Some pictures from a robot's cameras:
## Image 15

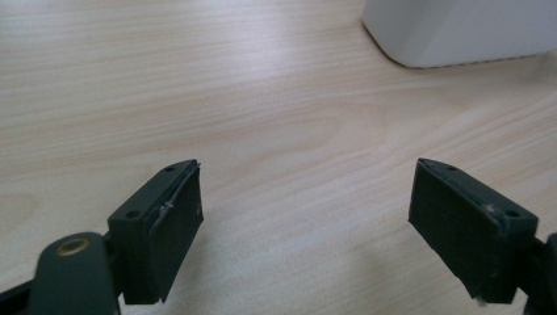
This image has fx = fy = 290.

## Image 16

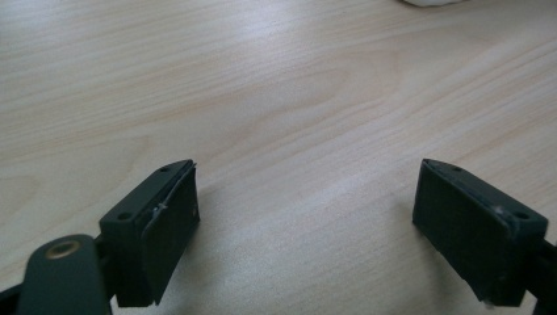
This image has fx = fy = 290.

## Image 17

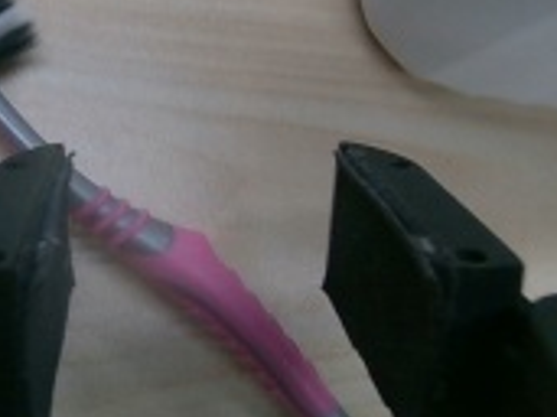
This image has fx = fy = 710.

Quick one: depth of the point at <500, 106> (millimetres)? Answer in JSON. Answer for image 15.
{"value_mm": 175}
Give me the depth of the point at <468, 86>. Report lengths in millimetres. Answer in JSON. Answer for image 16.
{"value_mm": 135}
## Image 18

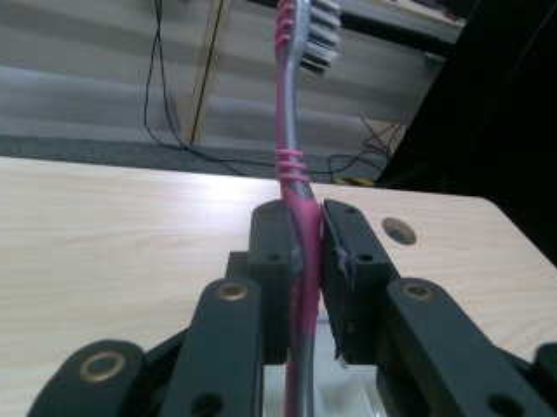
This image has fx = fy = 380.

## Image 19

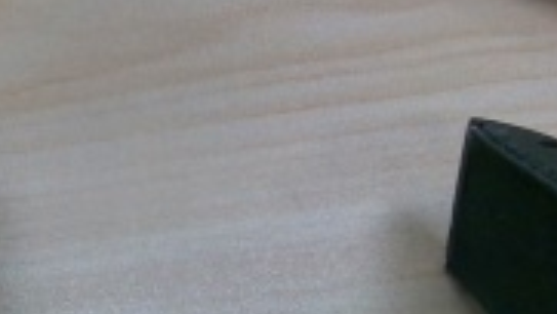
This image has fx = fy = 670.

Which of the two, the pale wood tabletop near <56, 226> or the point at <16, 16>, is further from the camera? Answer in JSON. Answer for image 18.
{"value": "point at <16, 16>"}
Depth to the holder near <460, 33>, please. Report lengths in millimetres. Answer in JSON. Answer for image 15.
{"value_mm": 161}
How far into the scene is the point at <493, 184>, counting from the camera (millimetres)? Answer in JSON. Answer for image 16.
{"value_mm": 111}
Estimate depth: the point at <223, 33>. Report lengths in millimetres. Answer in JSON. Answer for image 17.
{"value_mm": 133}
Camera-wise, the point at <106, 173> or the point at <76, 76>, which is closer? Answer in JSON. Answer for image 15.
{"value": "point at <106, 173>"}
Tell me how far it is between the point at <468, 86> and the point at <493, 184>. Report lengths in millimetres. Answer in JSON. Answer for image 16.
{"value_mm": 51}
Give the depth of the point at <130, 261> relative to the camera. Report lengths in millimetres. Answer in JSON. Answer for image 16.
{"value_mm": 61}
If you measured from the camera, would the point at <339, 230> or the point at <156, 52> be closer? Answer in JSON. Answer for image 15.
{"value": "point at <339, 230>"}
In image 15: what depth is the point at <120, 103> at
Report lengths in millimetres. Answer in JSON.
{"value_mm": 142}
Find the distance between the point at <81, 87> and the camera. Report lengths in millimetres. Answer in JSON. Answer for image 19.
{"value_mm": 113}
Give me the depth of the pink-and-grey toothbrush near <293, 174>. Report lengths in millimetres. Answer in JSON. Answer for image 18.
{"value_mm": 105}
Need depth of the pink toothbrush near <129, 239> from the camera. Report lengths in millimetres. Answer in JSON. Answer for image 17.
{"value_mm": 109}
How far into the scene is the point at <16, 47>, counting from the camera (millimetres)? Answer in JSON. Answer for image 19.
{"value_mm": 114}
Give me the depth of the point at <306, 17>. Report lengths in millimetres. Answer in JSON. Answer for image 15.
{"value_mm": 202}
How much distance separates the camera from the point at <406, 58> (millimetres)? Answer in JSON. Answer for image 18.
{"value_mm": 1649}
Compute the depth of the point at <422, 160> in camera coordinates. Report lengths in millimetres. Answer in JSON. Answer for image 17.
{"value_mm": 146}
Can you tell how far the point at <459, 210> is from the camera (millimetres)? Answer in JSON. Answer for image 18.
{"value_mm": 587}
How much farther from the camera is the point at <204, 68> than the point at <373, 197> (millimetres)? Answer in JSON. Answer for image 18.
{"value_mm": 826}
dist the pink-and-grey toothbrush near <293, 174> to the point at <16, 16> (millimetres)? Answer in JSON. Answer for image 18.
{"value_mm": 1333}
